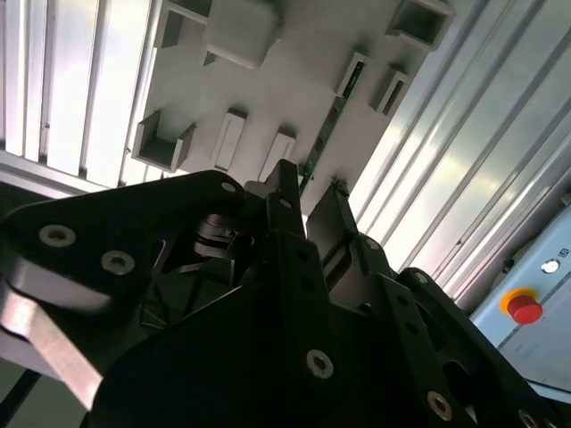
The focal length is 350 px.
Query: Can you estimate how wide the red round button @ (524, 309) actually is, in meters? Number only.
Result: 0.03
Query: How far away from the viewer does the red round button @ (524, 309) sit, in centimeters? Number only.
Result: 35
